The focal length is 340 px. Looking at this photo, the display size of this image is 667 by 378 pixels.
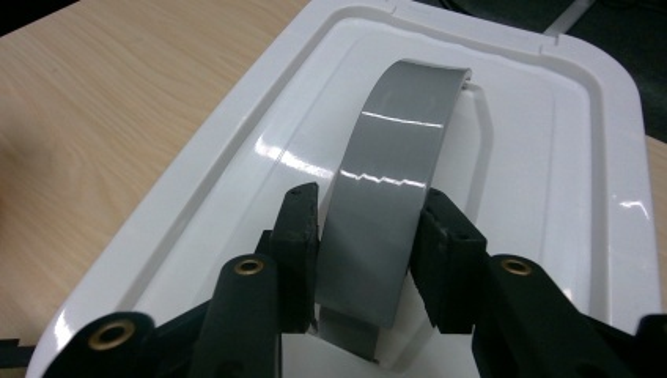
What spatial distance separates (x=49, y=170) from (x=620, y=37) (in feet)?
6.492

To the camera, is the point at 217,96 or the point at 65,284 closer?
the point at 65,284

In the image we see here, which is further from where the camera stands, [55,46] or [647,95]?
[647,95]

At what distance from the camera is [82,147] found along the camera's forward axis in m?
0.296

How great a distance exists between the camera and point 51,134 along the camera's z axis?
0.302 meters

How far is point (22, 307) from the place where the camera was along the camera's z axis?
0.227 m

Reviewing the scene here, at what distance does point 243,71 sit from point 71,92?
0.539 ft

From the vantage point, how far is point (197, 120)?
315 mm

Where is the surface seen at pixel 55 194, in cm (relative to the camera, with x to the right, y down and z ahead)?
(-22.2, 0.5, 27.2)

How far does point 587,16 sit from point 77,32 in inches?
75.66

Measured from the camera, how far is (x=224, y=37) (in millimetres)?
377

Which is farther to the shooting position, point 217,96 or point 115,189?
point 217,96

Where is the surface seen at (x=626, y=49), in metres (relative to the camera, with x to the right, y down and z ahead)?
(1.217, -0.576, 1.408)

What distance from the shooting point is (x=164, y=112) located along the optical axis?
0.318 metres

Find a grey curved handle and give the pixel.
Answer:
[401, 166]

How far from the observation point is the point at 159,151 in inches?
11.63

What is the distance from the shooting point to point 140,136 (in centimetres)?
30.4

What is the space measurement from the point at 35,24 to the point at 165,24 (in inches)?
5.55
